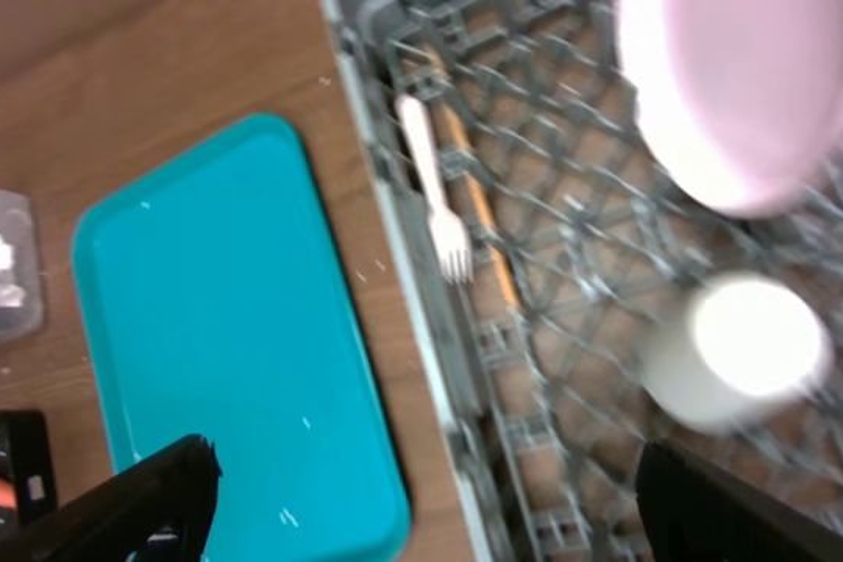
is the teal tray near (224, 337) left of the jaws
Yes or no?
Yes
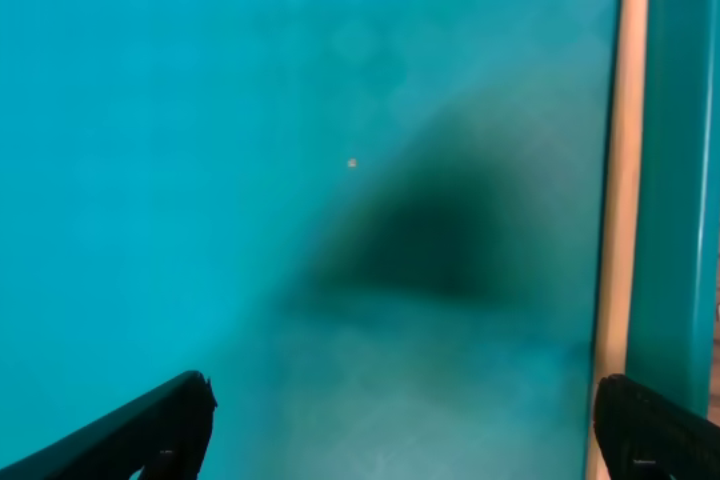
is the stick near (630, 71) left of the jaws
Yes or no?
No
